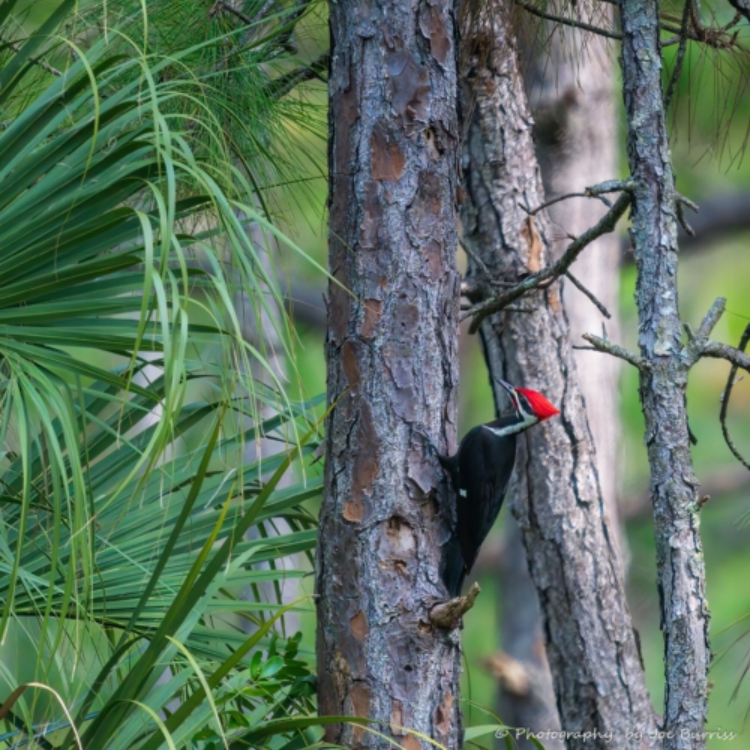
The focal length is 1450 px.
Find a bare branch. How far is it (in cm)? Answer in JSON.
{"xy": [552, 267], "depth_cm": 328.3}
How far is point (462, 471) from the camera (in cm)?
270.0
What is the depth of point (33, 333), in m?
2.351
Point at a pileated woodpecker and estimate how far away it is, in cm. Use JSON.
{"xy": [486, 477], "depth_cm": 274.8}
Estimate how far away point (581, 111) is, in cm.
487.3
